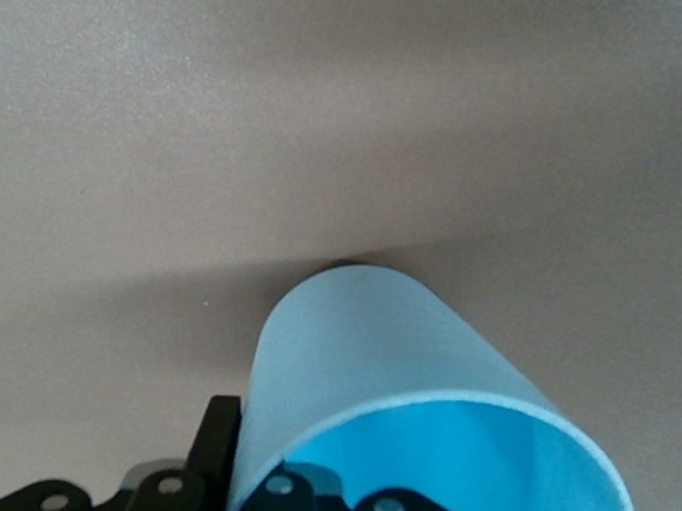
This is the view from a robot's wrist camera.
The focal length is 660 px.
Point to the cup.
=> 382,351
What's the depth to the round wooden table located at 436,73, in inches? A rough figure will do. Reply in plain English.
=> I don't see the round wooden table anywhere in the frame.
